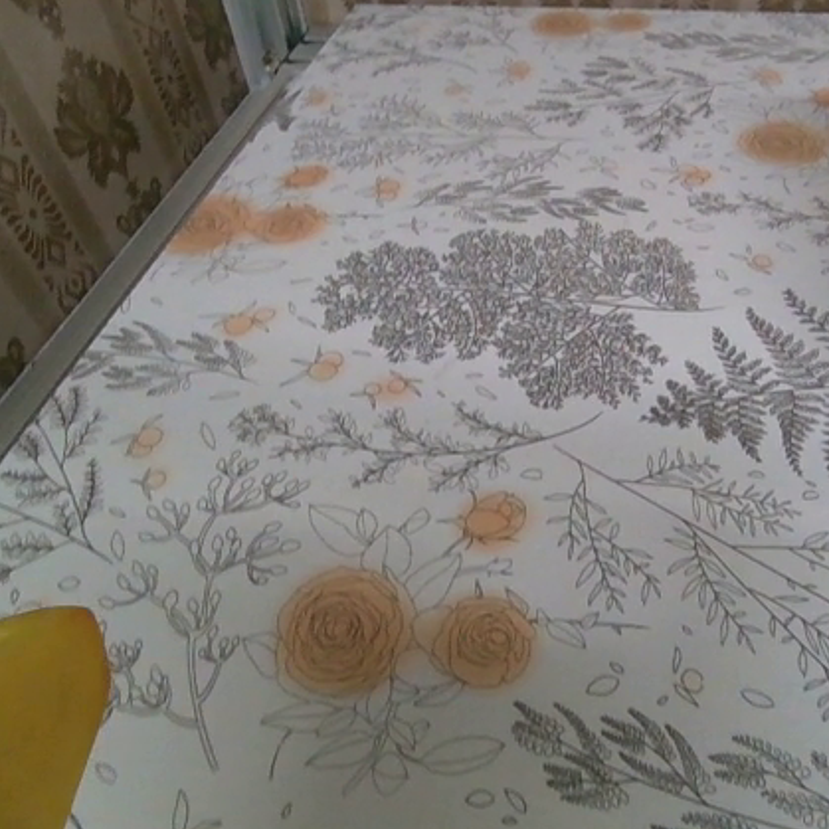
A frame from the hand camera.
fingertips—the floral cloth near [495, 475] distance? Around 16.1cm
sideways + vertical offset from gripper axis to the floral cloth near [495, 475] Right 0.5cm; down 7.4cm
